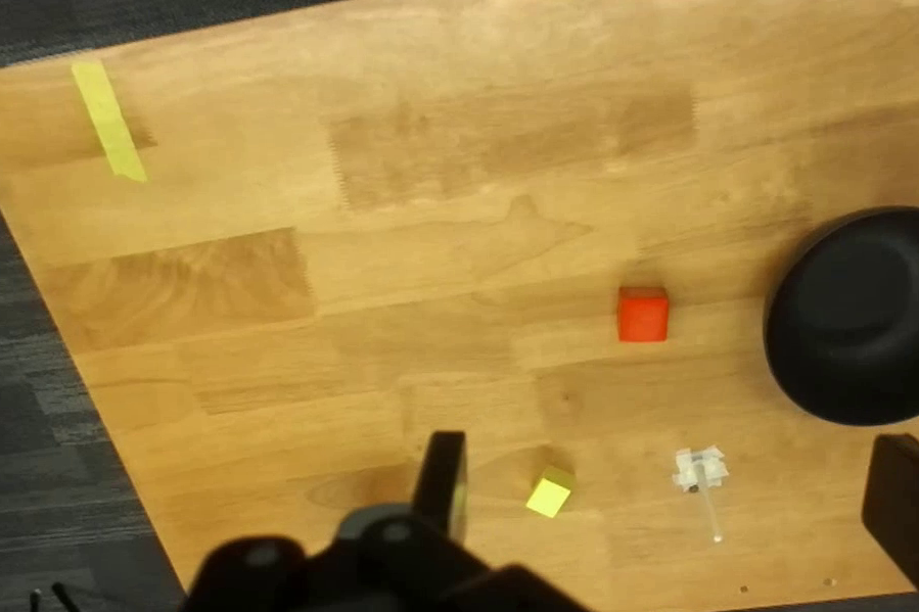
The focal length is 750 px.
[INFO] distance camera to the wide round matte-black bowl: 0.60 m.
[INFO] measured depth of the small bright-yellow cube at (x=550, y=493): 0.67 m.
[INFO] the small orange-red cube at (x=643, y=316) width (real): 0.04 m.
[INFO] the small orange-red cube at (x=643, y=316) distance to camera: 0.58 m.
